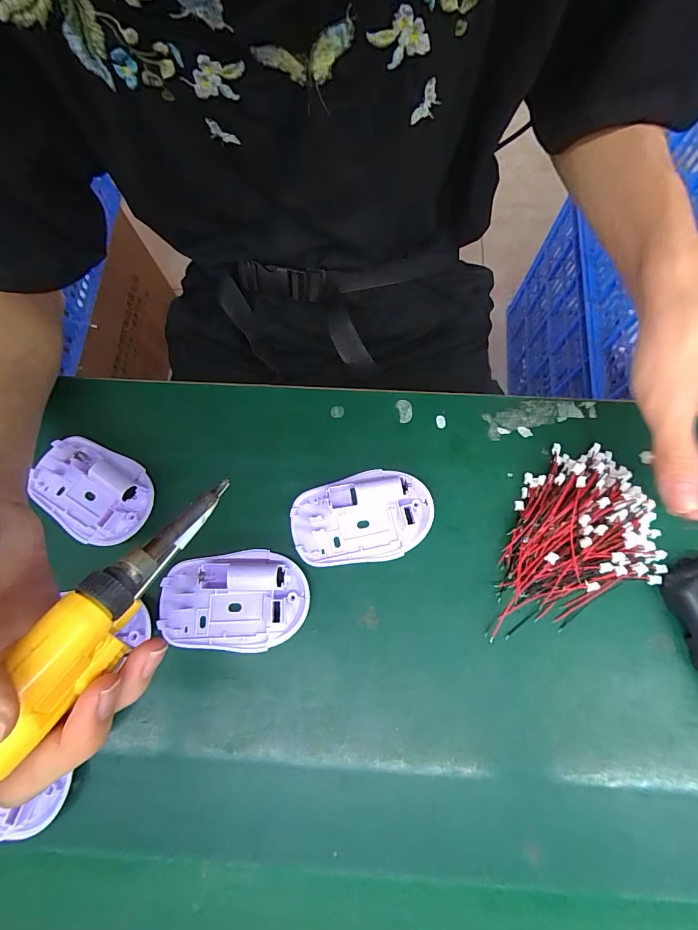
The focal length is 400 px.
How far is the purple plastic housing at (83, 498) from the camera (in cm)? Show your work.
Opposite edges: (43, 455), (140, 529)
Physical size ≈ 8.6 cm
Size in the image = √((140 - 43)² + (529 - 455)²) = 122 px
Distance = focal length · physical size / size in the image = 400 · 8.6 / 122 = 28.2 cm
